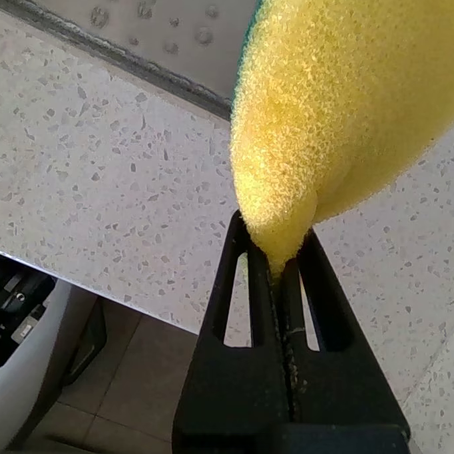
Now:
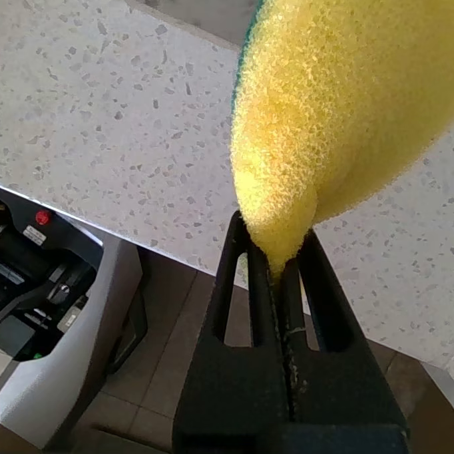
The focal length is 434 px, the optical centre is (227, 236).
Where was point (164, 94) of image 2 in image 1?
[141, 158]
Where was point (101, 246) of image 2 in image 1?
hidden
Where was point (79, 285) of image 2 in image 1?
[36, 293]
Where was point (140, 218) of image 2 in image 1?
[114, 275]
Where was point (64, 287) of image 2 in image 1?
[19, 295]
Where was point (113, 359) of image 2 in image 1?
[70, 370]
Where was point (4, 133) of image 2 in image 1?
out of view
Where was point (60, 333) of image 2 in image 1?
[14, 344]
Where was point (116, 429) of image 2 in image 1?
[71, 439]
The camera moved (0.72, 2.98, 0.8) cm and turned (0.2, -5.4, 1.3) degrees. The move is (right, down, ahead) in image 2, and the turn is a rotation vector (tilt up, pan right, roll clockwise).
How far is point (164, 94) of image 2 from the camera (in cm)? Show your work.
Match in image 1: (141, 158)
Lens distortion: small
Corrected for the turn = (141, 158) rotated by (-0.2, 5.4, -1.3) degrees = (181, 162)
Disparity in y = 162 − 94 = 68 px
Pixels from centre = 162 − 236 = -74 px
Depth = (focal length × move down − pixels from centre × move ahead) ÷ disparity = (434 × 2.98 − (-74) × 0.8) ÷ 68 = (1293.32 − (-59.2)) ÷ 68 = 1352.52 ÷ 68 = 19.9 cm
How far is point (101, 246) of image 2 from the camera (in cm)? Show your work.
Match in image 1: hidden, so can't triangulate
Estimated depth ≈ 98.2 cm
